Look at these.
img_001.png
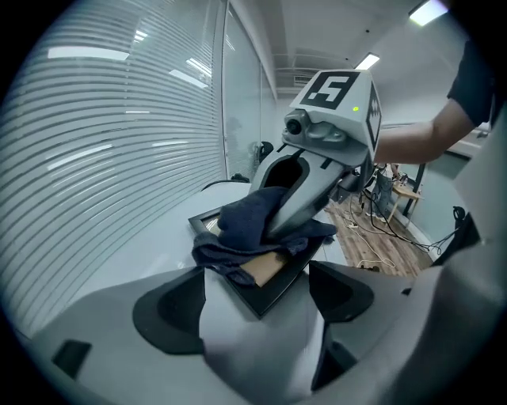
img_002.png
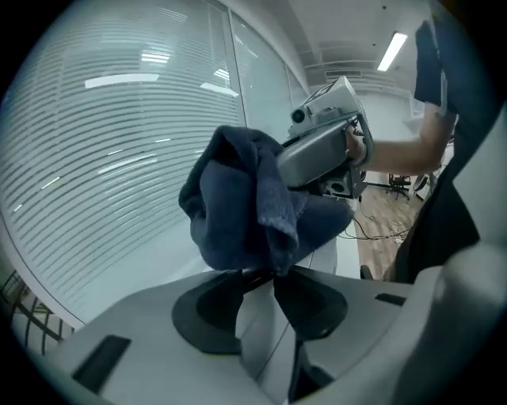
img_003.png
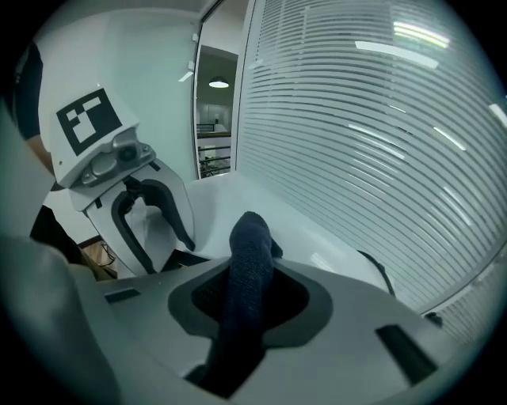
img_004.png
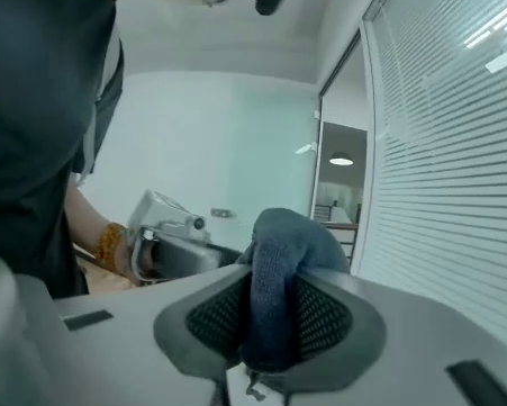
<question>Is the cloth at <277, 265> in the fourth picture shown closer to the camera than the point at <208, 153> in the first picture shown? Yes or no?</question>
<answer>Yes.</answer>
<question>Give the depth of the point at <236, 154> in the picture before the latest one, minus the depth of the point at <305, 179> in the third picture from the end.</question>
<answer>529 mm.</answer>
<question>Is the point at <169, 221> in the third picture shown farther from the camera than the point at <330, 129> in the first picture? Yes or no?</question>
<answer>Yes.</answer>
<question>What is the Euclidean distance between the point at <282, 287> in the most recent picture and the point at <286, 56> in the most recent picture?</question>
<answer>1733 mm.</answer>
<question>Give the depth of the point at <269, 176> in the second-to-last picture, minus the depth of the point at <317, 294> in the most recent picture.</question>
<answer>423 mm.</answer>
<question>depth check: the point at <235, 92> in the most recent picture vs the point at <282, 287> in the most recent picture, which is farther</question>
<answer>The point at <235, 92> in the most recent picture.</answer>
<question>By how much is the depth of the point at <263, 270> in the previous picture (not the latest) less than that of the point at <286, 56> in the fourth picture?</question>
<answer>1091 mm.</answer>
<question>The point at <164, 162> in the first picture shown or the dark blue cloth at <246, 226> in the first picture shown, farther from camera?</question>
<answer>The point at <164, 162> in the first picture shown.</answer>
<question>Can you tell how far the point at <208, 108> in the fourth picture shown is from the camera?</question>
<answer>1421 mm.</answer>
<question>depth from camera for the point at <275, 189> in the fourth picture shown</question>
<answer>1451 mm.</answer>
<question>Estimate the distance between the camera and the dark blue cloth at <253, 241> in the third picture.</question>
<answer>91 mm.</answer>
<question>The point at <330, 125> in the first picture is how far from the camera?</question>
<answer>104 mm.</answer>
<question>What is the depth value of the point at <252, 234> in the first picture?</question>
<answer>111 mm.</answer>
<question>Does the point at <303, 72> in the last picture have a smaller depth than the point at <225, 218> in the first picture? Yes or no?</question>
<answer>No.</answer>
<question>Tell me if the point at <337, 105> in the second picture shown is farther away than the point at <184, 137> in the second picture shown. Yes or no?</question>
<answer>No.</answer>
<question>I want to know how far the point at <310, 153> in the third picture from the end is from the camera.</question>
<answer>75 mm.</answer>
